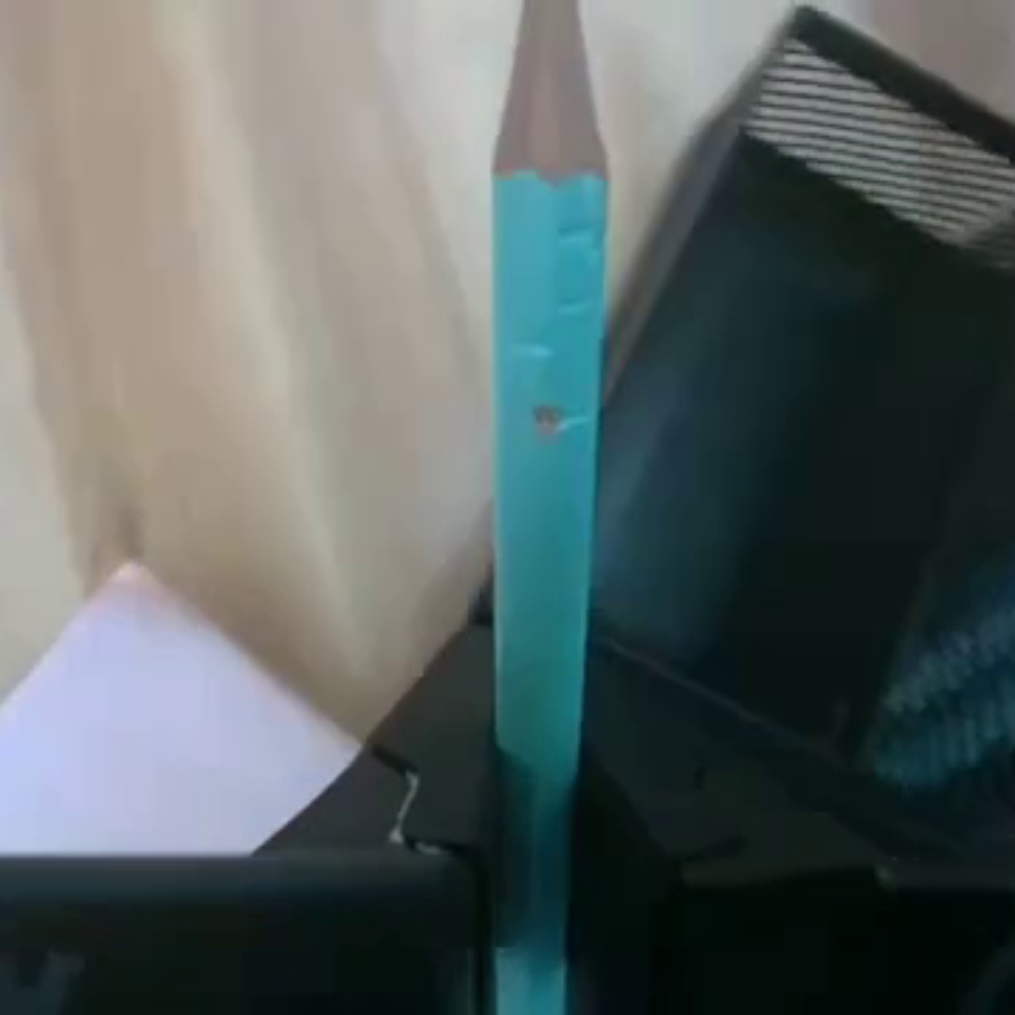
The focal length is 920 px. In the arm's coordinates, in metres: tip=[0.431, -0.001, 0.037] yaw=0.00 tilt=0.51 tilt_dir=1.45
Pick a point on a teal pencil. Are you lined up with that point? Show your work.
Teal pencil: pixel (570, 283)
Where the gripper would land: (466, 664)
Gap right in the picture ≈ -0.005 m (measured parallel to the ground, though from here the point appears right of the landing spot)
Gap up in the picture ≈ 0.026 m
Picture right, in the arm's axes = (cos(yaw), sin(yaw)) = (cos(0.00), sin(0.00)) = (1.000, 0.000)
Picture up, in the arm's axes = (-sin(yaw), cos(yaw)) = (0.000, 1.000)
Move = gap right * picture right + gap up * picture up = -0.005 * (1.000, 0.000) + 0.026 * (0.000, 1.000) = (-0.005, 0.026) m
Goal = tip + move = (0.431, -0.001) + (-0.005, 0.026) = (0.426, 0.025) m
Distance to move = sqrt((-0.005)^2 + 0.026^2) = 0.026 m
Lined up (within 0.02 m)? 0.026 >= 0.02, so no
